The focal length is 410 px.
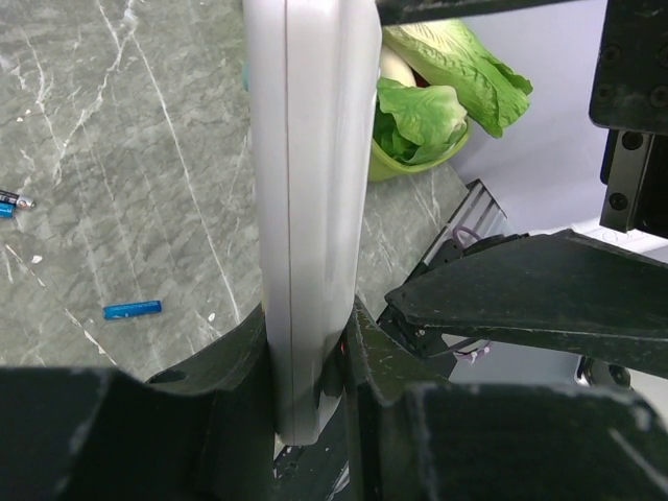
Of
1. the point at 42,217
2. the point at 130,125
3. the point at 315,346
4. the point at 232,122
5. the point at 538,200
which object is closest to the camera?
the point at 315,346

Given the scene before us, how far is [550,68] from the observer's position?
0.60 m

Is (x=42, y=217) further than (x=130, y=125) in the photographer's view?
No

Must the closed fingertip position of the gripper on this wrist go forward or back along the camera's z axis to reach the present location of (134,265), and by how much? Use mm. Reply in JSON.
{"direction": "forward", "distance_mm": 200}

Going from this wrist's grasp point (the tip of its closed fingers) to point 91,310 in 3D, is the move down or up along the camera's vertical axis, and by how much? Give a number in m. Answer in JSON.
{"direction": "down", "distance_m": 0.027}

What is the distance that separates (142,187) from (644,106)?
373 millimetres

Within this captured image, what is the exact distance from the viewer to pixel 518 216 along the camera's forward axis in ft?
2.49

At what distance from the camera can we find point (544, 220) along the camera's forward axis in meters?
0.74

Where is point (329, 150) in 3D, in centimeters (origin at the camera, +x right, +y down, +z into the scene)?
(-0.1, -1.7, 6.7)

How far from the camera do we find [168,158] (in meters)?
0.40

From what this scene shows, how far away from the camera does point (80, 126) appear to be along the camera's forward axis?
0.36 m

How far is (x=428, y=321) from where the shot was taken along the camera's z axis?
3.98 inches

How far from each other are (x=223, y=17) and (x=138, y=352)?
16.57 inches

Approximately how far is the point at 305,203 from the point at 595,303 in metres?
0.08

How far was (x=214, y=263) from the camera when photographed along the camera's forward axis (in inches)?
15.51

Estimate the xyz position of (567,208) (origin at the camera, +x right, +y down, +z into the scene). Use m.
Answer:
(0.404, -0.077, 0.698)

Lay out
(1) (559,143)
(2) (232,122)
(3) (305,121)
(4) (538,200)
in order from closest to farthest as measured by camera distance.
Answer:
(3) (305,121)
(2) (232,122)
(1) (559,143)
(4) (538,200)

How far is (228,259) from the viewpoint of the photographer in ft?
1.32

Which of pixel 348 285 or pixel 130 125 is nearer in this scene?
pixel 348 285

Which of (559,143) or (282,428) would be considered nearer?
(282,428)

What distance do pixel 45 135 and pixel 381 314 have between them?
0.39 metres

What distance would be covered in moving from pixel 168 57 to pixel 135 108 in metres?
0.08

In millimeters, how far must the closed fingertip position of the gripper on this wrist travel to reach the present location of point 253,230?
297

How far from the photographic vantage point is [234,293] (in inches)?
15.57

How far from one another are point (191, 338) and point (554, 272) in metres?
0.32

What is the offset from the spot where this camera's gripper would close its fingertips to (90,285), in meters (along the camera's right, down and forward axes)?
(-0.188, 0.008, 0.175)

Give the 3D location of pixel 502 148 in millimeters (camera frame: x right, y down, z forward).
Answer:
(294, -181, 703)
